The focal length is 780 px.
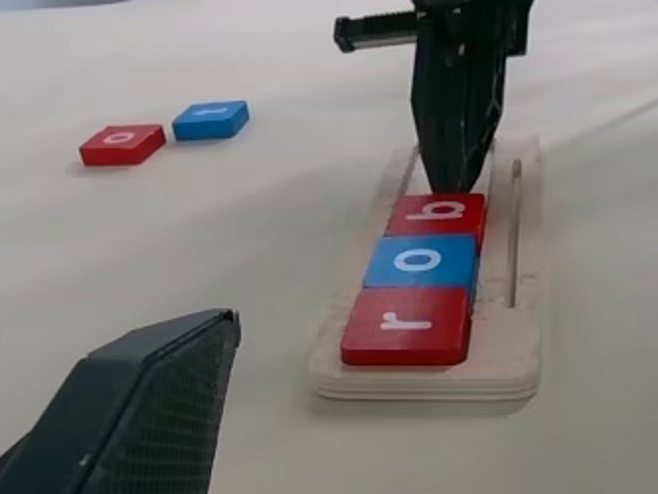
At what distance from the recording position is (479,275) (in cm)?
23.4

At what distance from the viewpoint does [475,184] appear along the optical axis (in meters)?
0.289

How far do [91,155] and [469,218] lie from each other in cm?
21.5

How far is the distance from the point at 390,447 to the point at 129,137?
0.855 ft

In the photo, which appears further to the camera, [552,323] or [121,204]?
[121,204]

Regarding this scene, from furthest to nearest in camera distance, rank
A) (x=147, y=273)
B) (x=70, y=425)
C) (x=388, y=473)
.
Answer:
(x=147, y=273)
(x=388, y=473)
(x=70, y=425)

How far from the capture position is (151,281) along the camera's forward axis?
0.928ft

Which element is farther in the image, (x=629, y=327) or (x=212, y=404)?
(x=629, y=327)

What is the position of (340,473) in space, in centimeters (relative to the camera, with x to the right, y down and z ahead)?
(0.3, 5.5, 18.8)

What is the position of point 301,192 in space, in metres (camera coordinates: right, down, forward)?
(-0.010, -0.022, 0.331)

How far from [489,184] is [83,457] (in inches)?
9.53

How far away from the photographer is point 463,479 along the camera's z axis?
17.8 cm

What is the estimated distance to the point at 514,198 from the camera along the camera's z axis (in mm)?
276

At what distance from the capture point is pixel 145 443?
7.4cm

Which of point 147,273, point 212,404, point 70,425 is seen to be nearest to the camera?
point 70,425

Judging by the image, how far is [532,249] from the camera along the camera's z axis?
0.796 ft

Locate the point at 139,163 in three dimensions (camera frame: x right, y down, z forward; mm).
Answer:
(-90, -40, 394)

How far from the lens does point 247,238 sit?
0.988 feet

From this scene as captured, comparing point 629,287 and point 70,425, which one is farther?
point 629,287

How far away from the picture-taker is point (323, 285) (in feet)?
0.869

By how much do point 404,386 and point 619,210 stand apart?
130mm

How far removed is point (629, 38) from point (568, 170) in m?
0.206

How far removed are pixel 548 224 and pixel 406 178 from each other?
6.1cm
